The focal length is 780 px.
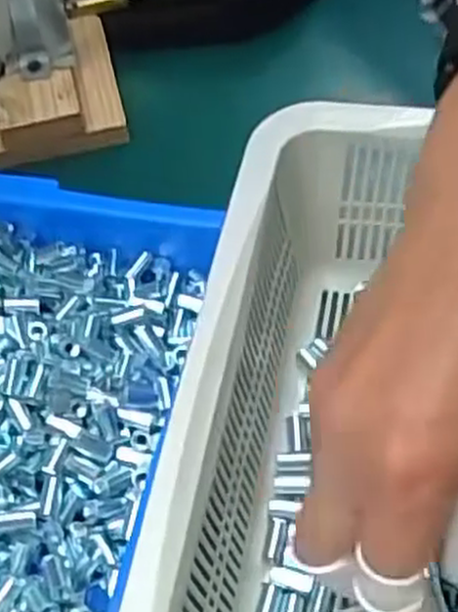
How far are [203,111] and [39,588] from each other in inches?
13.74

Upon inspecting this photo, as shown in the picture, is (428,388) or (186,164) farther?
(186,164)

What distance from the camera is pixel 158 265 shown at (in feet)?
1.301

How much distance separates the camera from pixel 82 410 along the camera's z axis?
0.341 m

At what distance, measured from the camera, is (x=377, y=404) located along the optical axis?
214 millimetres

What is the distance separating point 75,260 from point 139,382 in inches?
3.13

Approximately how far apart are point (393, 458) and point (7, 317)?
0.220 m

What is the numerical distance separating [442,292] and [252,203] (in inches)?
5.16

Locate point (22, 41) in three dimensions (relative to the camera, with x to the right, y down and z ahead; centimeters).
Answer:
(-12.4, -15.9, 47.0)

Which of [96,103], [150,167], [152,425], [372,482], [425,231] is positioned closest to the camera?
[372,482]

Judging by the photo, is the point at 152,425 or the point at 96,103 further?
the point at 96,103

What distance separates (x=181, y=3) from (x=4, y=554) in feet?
1.206

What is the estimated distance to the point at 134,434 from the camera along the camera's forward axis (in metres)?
0.340

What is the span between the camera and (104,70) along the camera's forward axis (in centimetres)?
50.2

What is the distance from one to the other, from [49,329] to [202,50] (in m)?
0.259

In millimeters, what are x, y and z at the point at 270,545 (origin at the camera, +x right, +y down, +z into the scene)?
(17, 99, 321)

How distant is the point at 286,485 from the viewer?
1.101ft

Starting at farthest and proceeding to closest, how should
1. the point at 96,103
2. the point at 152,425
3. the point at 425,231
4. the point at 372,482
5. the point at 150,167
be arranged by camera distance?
the point at 150,167 → the point at 96,103 → the point at 152,425 → the point at 425,231 → the point at 372,482

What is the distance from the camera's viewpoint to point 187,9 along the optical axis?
20.48 inches

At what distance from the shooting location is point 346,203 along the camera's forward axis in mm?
378

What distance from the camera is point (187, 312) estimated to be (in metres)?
0.379

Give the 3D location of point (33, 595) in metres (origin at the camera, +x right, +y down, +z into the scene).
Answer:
(-0.077, 0.114, 0.300)
